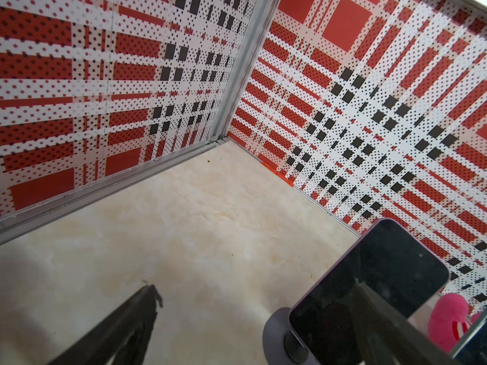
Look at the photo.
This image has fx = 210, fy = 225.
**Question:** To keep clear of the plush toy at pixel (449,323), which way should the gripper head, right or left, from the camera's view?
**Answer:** Left.

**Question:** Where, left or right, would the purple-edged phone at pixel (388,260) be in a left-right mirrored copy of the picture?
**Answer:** Left.

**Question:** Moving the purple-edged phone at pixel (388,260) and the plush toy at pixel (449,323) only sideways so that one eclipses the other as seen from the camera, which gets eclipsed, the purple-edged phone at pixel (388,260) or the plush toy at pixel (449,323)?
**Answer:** The plush toy.

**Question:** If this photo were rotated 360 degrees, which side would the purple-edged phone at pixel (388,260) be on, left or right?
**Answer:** Right.

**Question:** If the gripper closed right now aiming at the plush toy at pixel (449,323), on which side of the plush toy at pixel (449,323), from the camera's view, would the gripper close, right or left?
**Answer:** Left.

